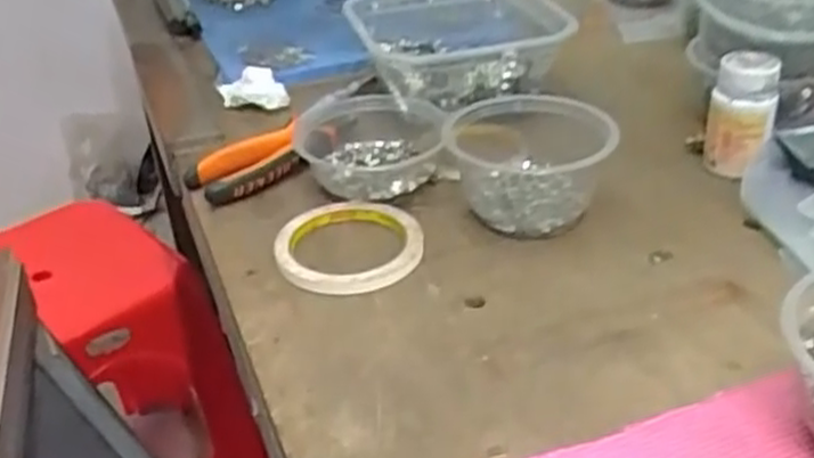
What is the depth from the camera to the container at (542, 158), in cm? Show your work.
Opposite edges: (442, 141), (619, 141)
Physical span across the view ≈ 12.5 cm
Span in pixels = 619 − 442 = 177 px
Focal length ≈ 860 px
Depth = focal length × physical span ÷ span in pixels = 860 × 12.5 ÷ 177 = 60.7 cm
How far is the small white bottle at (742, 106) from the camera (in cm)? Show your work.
Opposite edges: (753, 50), (729, 178)
Physical span across the view ≈ 9.4 cm
Span in pixels = √((753 − 729)² + (178 − 50)²) = 130 px
Depth = focal length × physical span ÷ span in pixels = 860 × 9.4 ÷ 130 = 62.2 cm
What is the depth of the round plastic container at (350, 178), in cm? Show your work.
Opposite edges: (293, 146), (442, 146)
Physical span across the view ≈ 11.5 cm
Span in pixels = 442 − 293 = 149 px
Depth = focal length × physical span ÷ span in pixels = 860 × 11.5 ÷ 149 = 66.4 cm
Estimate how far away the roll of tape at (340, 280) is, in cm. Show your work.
Opposite edges: (273, 248), (423, 248)
Physical span across the view ≈ 10.1 cm
Span in pixels = 423 − 273 = 150 px
Depth = focal length × physical span ÷ span in pixels = 860 × 10.1 ÷ 150 = 57.9 cm
